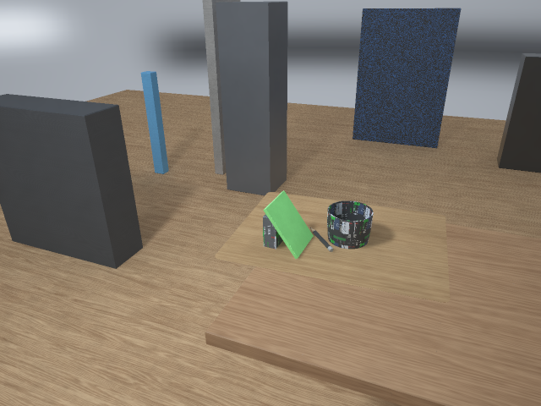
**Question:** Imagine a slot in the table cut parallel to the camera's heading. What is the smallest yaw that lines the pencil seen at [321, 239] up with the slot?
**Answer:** 20 deg.

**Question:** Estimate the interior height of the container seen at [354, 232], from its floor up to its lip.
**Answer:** 0.070 m.

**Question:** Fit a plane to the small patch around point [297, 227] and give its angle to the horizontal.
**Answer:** 54 deg.

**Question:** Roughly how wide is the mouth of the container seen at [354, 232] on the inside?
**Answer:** 0.096 m.

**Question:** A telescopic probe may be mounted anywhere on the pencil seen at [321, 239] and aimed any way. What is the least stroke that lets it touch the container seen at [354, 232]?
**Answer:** 0.011 m.

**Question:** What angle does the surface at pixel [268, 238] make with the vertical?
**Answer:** 0 deg.

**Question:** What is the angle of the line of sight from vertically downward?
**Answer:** 64 deg.

